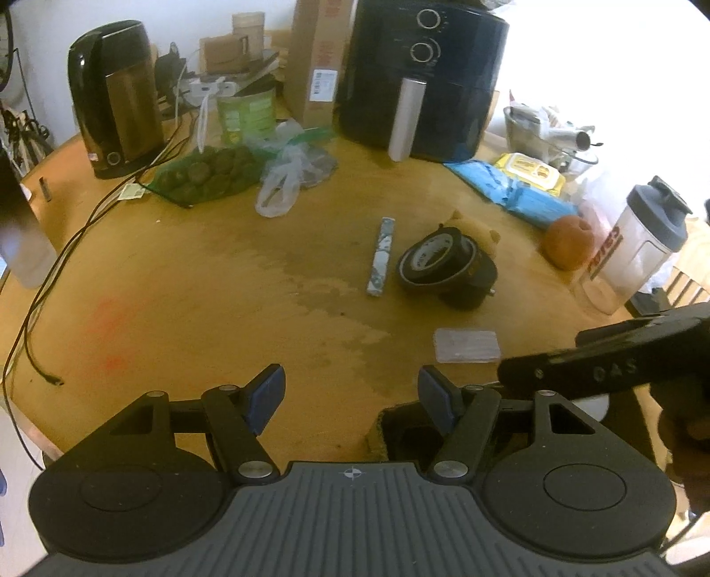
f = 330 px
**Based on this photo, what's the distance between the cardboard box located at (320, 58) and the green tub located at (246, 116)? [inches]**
About 6.0 in.

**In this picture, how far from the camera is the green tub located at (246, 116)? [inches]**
About 17.1 in.

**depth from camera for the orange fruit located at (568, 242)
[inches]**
About 14.4 in.

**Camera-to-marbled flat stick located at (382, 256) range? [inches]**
About 13.9 in.

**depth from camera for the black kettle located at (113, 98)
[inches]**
About 13.1 in.

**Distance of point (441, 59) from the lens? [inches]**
About 14.6 in.

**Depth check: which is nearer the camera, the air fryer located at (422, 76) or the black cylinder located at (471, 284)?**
The black cylinder.

